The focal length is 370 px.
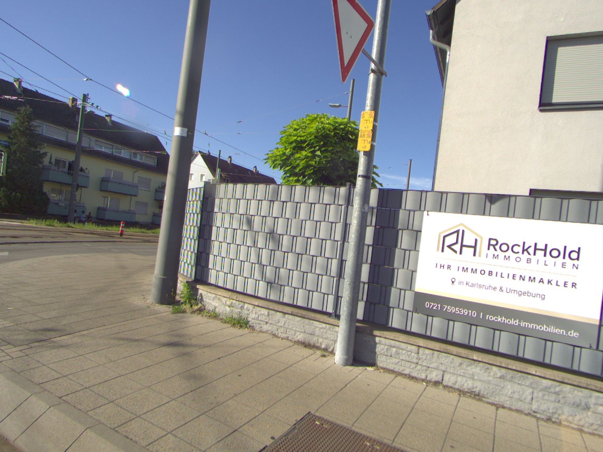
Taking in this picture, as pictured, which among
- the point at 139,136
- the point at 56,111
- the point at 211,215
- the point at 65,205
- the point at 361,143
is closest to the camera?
the point at 361,143

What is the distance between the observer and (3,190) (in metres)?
26.9

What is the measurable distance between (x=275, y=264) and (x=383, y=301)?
1.42 metres

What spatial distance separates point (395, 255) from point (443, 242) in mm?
499

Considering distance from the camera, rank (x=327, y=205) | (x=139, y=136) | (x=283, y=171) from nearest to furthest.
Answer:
1. (x=327, y=205)
2. (x=283, y=171)
3. (x=139, y=136)

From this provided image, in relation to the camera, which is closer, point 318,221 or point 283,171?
point 318,221

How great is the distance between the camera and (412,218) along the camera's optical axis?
3.88 m

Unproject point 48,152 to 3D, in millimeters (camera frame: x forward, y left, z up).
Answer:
(33637, 22819, 6342)

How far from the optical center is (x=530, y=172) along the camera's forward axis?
24.3ft

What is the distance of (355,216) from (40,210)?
32.4 metres

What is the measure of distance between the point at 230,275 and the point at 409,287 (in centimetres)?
245

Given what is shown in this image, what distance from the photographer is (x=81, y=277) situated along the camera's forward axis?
681cm

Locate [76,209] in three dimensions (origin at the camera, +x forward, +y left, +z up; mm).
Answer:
(34961, 21118, 1457)

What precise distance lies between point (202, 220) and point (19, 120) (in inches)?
1212

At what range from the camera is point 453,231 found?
3.69m

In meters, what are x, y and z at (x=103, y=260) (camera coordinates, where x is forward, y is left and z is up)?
(9.52, 5.09, -0.86)

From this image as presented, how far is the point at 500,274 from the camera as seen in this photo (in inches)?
136

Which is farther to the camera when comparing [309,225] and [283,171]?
[283,171]

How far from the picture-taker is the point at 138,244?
17790mm

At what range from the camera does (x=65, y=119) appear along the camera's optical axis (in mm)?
38139

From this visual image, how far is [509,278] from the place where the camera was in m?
3.42

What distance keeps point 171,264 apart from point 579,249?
4.80 m

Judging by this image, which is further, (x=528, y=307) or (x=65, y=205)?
(x=65, y=205)
